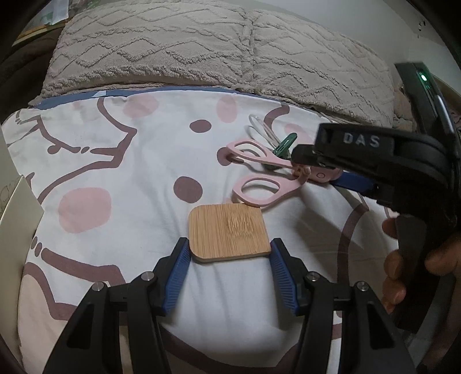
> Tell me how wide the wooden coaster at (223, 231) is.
2.0in
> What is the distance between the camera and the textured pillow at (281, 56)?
14.6in
